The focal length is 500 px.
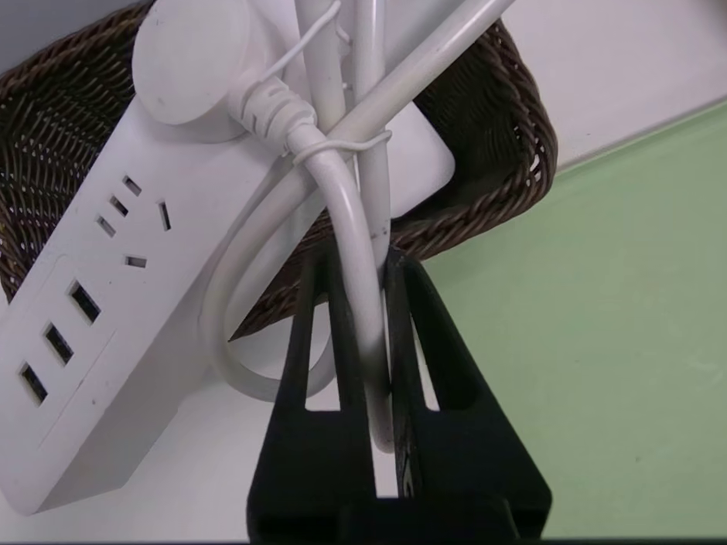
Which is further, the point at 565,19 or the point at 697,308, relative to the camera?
the point at 565,19

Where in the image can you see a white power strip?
(87, 318)

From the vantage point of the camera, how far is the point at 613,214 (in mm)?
336

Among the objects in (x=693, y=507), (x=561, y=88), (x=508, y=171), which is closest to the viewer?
(x=508, y=171)

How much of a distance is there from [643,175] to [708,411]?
0.494 ft

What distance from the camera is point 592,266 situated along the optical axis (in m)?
0.331

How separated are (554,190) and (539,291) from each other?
2.73 inches

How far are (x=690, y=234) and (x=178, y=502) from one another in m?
0.381

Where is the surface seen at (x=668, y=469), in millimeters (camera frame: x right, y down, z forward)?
(179, 116, 304)

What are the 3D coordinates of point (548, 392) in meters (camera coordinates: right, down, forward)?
(0.115, 0.075, 0.320)

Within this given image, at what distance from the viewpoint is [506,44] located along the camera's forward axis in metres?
0.257

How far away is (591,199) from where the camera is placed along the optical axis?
33.9cm

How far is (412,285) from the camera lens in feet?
0.448

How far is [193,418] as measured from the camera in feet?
1.133

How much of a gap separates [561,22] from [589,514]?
331 mm

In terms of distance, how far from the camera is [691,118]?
0.338m

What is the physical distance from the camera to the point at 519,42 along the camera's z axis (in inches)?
14.59

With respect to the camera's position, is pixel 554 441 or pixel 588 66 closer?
pixel 554 441
